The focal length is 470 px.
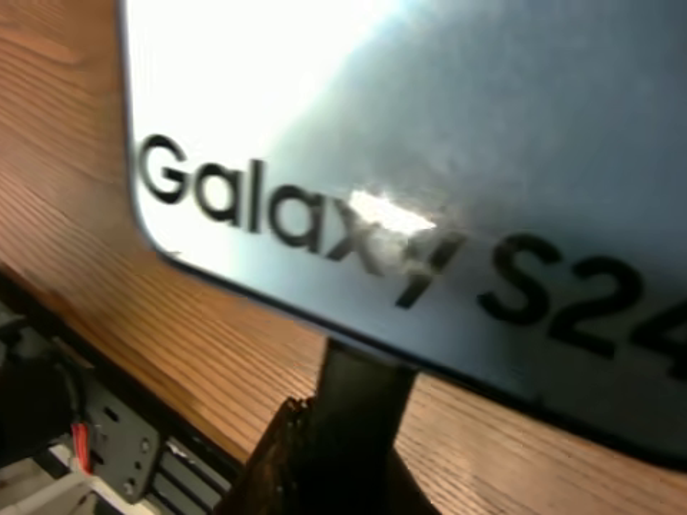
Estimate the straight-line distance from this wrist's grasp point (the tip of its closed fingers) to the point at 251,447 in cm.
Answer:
24.6

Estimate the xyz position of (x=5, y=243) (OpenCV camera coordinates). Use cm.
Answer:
(-29.8, -1.2, 40.0)

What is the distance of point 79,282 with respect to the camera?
0.366 m

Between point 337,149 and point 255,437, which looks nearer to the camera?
point 337,149

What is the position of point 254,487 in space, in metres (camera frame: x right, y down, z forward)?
(-0.012, 0.030, 0.060)

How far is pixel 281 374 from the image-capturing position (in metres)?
0.299

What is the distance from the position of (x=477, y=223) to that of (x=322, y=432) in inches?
1.54

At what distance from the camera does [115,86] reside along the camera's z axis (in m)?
0.330

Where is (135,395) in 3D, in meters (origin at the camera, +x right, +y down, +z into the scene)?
(-0.150, 0.100, 0.331)

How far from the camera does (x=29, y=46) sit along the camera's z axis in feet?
1.184

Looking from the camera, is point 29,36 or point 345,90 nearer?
point 345,90

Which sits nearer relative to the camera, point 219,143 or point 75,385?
point 219,143

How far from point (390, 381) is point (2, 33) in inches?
18.48

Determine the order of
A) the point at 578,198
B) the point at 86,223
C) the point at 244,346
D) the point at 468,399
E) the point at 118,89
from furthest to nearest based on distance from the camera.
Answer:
the point at 86,223
the point at 118,89
the point at 244,346
the point at 468,399
the point at 578,198

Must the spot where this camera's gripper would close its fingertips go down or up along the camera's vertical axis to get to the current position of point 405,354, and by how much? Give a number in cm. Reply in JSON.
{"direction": "up", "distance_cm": 2.4}

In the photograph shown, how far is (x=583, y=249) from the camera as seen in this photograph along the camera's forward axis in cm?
4.1

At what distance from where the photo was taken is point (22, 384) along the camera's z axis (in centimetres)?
30.0

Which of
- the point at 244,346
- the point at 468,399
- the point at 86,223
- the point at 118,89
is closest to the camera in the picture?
the point at 468,399

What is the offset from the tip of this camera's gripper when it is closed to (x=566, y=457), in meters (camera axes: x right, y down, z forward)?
(0.115, 0.067, 0.141)

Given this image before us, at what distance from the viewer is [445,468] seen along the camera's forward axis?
0.858 feet

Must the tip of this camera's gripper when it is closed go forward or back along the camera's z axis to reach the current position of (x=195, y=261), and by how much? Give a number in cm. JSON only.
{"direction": "back", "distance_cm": 3.5}

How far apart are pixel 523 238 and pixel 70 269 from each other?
1.321 ft

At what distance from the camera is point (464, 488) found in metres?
0.258

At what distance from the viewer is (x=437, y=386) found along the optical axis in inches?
10.19

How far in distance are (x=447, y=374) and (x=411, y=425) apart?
0.235 metres

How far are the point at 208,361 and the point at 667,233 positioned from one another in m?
0.317

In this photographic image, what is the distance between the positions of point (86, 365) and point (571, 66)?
37.5 cm
